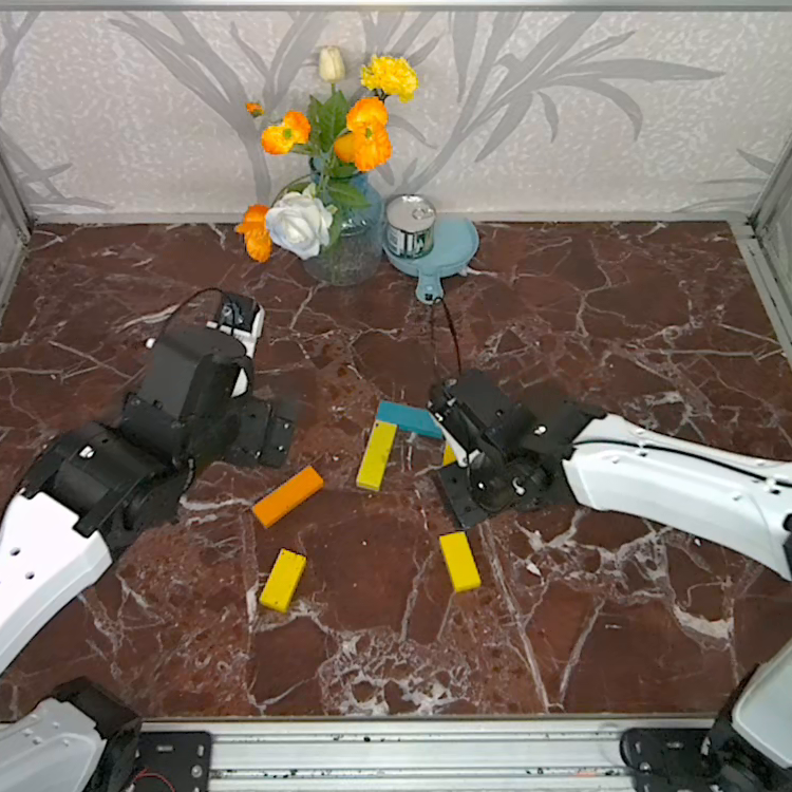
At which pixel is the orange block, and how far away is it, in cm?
(303, 487), 94.0 cm
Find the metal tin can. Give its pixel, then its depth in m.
(412, 219), 1.163 m
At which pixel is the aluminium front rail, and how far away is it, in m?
(384, 771), 0.765 m
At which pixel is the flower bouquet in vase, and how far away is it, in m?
(331, 217), 0.848 m
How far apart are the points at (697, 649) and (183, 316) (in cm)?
76.2
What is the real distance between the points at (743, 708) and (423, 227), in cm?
70.8
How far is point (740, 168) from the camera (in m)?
1.208
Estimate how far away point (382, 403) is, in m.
1.017
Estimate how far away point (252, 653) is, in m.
0.826
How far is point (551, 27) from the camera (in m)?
1.030
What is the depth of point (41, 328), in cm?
110.3
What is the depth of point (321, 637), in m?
0.836
